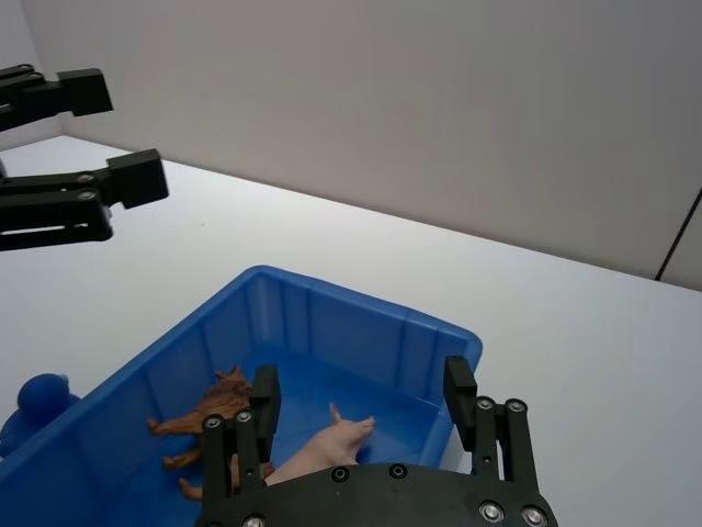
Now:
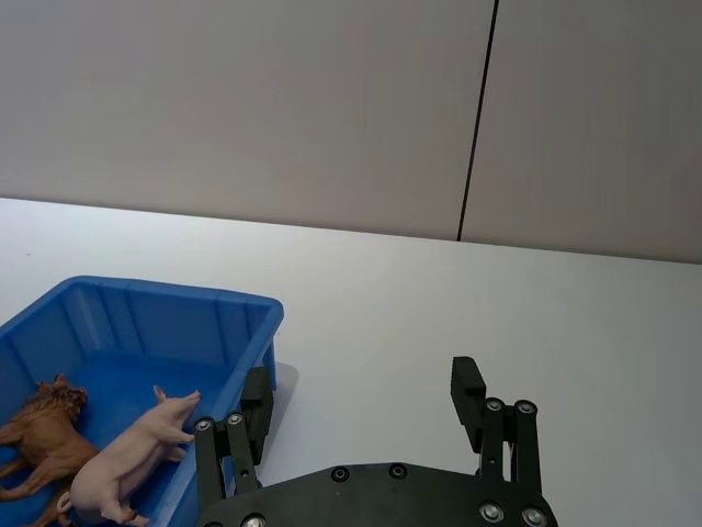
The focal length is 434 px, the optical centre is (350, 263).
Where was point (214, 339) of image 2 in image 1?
[390, 359]
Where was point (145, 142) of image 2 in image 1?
[320, 125]
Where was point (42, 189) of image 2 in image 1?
[216, 160]
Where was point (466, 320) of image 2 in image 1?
[683, 390]
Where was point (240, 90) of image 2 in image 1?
[433, 80]
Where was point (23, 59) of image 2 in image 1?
[224, 36]
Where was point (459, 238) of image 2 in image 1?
[658, 278]
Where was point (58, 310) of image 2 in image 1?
[242, 297]
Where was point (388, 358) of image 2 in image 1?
[582, 419]
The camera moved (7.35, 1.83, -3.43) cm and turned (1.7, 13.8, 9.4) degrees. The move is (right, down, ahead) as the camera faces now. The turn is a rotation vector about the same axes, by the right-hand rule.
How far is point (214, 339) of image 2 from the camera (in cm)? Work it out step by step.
Same point in image 1: (390, 359)
Lens distortion: small
Without the rotation = (390, 359) rotated by (-1.7, -13.8, -9.4) degrees = (302, 374)
Shift in x = 302 - 214 = 88 px
Pixels from centre = 302 - 350 = -48 px
Depth = (focal length · move right - pixels from centre · move ahead) / shift = (434 · 7.35 - (-48) · (-3.43)) / 88 = (3189.9 - 164.64) / 88 = 3025.26 / 88 = 34.4 cm
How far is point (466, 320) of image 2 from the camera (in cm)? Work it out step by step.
Same point in image 1: (683, 390)
Lens distortion: small
Without the rotation = (683, 390) rotated by (-1.7, -13.8, -9.4) degrees = (557, 344)
Shift in x = 557 - 466 = 91 px
Pixels from centre = 557 - 350 = 207 px
Depth = (focal length · move right - pixels from centre · move ahead) / shift = (434 · 7.35 - 207 · (-3.43)) / 91 = (3189.9 - (-710.01)) / 91 = 3899.91 / 91 = 42.9 cm
